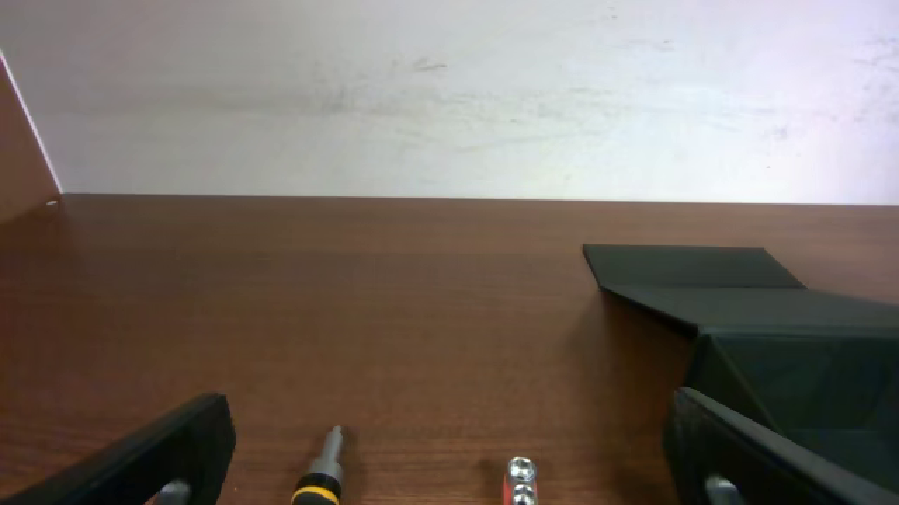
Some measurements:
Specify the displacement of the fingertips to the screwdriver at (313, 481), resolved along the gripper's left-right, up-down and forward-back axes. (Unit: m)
0.072 meters left, 0.142 meters down and 0.091 meters forward
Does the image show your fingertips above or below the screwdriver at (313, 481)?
above
